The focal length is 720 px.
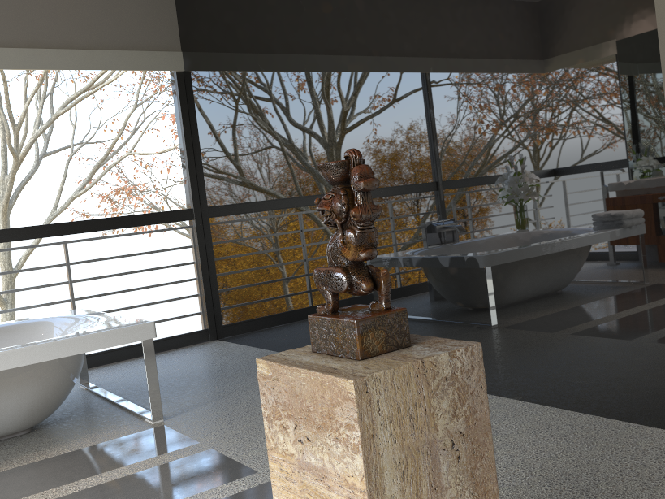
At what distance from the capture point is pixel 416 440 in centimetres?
121

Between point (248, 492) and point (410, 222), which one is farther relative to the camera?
point (410, 222)

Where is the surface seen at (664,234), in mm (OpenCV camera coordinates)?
(1190, -54, 2569)

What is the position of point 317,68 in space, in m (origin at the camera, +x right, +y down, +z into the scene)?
(-0.09, -1.06, 4.20)

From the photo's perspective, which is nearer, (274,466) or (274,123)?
(274,466)

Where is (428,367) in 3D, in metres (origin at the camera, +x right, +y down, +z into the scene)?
(0.16, 0.20, 1.23)

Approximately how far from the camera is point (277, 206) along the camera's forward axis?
4805 mm

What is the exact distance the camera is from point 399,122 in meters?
3.67

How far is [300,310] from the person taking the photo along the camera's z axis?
15.6ft

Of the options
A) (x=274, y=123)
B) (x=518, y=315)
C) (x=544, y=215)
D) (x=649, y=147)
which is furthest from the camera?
(x=274, y=123)

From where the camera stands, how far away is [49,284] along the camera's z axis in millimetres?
8216

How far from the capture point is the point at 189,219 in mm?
5780

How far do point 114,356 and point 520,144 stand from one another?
3627 millimetres

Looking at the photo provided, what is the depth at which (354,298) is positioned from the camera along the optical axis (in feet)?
13.8

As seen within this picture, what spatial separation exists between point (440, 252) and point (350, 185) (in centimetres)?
226

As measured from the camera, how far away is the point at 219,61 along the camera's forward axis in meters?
5.21

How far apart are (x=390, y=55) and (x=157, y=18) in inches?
107

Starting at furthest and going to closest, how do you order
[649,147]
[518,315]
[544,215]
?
1. [518,315]
2. [544,215]
3. [649,147]

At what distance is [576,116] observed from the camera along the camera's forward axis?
2.80m

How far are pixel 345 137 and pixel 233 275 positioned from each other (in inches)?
72.3

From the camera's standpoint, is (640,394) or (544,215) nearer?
(640,394)

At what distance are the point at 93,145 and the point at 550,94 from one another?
5.50 metres

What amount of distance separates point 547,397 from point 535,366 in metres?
0.14
